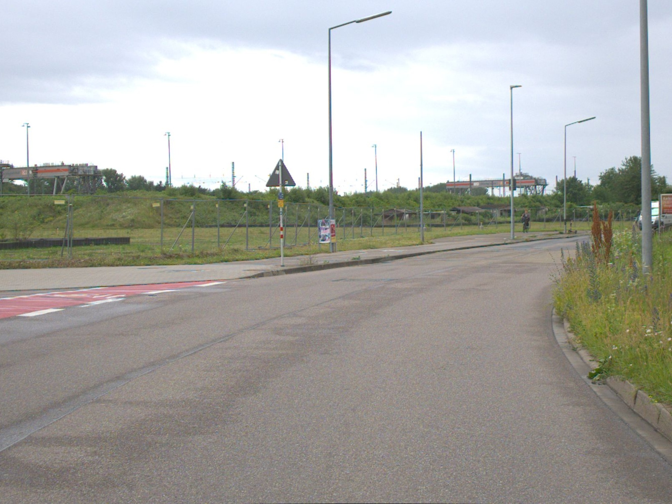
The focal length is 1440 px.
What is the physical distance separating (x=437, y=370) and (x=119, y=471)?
5.54 meters

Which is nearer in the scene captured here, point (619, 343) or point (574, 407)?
point (574, 407)

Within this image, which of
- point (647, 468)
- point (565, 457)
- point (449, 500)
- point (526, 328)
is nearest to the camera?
point (449, 500)

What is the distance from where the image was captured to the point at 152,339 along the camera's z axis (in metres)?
16.1

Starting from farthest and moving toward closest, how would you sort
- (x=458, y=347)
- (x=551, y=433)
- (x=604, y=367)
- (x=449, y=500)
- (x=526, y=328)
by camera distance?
1. (x=526, y=328)
2. (x=458, y=347)
3. (x=604, y=367)
4. (x=551, y=433)
5. (x=449, y=500)

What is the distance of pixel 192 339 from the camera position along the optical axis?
52.8 ft

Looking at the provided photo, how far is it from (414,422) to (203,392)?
2191 millimetres

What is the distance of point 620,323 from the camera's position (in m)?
13.6

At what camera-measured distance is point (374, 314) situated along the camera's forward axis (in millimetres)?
19635

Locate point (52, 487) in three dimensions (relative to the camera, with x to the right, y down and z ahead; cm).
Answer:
(-148, 122, 751)

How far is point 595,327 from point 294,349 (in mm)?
3313

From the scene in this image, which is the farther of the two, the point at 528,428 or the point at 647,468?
the point at 528,428

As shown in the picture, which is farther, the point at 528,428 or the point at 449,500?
the point at 528,428

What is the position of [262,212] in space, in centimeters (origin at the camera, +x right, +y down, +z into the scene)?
(-273, -144, 5344)

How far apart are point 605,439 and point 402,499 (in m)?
2.30

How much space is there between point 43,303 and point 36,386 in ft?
33.9

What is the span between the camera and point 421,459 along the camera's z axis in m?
8.53

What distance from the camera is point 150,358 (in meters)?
14.1

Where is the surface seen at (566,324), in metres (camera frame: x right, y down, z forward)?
(2.91, 0.90, 18.13)

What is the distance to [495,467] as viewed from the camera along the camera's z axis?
8186 mm

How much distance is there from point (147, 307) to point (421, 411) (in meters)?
11.6

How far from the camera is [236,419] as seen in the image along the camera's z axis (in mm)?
10145

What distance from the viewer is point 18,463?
27.0 feet
